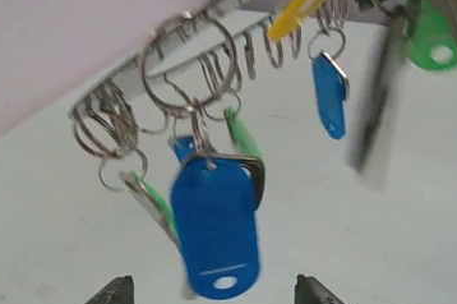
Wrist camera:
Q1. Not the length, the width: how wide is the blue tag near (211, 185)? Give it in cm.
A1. 2.0cm

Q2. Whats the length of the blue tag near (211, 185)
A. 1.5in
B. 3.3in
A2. A. 1.5in

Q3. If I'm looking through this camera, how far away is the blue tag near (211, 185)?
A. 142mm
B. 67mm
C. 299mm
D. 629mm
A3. A. 142mm

